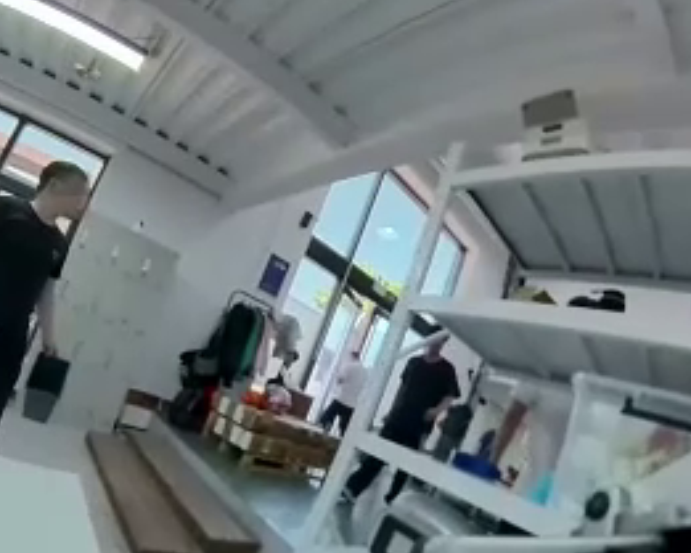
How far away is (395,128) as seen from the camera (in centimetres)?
255.4

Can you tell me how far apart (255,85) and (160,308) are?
6.745 feet

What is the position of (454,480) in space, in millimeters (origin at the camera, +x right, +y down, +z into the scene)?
(257, 438, 814)

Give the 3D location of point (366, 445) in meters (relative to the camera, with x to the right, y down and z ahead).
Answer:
(0.068, 0.449, 1.016)

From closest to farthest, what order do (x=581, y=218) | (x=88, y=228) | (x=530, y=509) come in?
(x=530, y=509) < (x=581, y=218) < (x=88, y=228)

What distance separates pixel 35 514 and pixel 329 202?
211.76 inches

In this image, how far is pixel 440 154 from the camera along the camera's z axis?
246.0 cm

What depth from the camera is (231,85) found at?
284.1 cm

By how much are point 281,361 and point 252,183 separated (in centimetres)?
199.4

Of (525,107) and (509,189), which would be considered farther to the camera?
(525,107)

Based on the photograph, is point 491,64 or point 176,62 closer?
point 491,64

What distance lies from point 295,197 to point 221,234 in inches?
42.99

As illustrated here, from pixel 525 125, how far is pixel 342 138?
154.3cm

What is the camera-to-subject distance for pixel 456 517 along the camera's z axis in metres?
0.977

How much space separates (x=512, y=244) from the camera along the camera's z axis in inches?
61.26

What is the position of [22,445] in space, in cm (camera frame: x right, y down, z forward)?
(-219.0, 105.2, 200.0)

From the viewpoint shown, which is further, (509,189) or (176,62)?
(176,62)

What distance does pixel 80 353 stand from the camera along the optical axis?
2893mm

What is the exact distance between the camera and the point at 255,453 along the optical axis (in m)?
2.981

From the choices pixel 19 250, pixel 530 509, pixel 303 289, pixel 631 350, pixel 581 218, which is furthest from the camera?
pixel 303 289

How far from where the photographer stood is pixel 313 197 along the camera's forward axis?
16.806 feet

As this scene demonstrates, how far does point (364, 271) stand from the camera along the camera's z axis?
19.804 feet

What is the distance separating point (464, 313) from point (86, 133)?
391.0 centimetres
